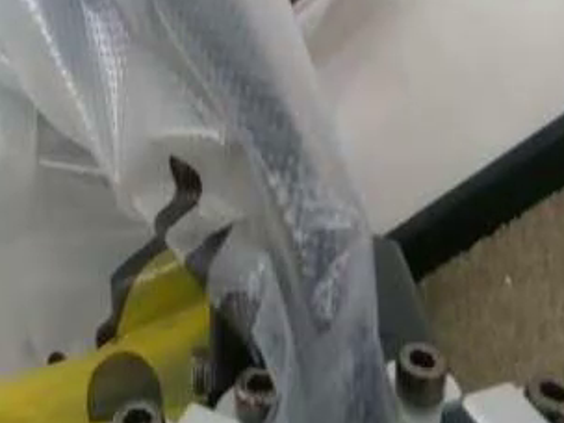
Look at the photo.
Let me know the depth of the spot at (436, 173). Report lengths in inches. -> 19.7 in
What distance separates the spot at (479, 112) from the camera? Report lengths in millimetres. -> 476 mm
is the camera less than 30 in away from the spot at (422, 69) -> Yes
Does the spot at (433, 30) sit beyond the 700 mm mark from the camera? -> No
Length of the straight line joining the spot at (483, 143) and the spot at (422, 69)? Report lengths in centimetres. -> 8.6 cm
